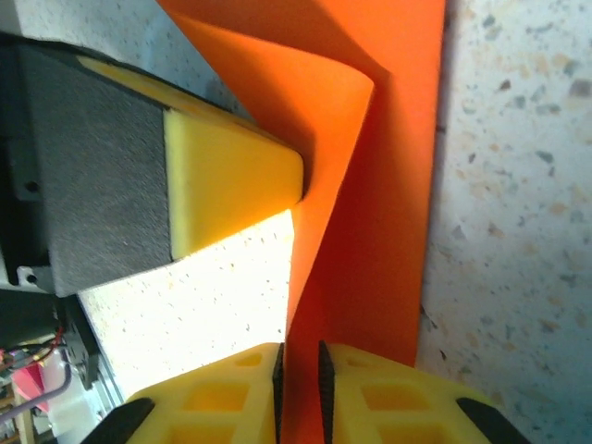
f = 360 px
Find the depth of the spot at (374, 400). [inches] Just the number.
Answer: 2.7
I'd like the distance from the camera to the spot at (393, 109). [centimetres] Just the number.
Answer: 8.1
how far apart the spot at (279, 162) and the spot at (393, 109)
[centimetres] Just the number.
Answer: 3.1
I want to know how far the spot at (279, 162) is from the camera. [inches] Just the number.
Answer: 3.7
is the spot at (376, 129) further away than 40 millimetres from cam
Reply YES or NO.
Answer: YES
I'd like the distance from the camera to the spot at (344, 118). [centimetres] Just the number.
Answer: 8.8
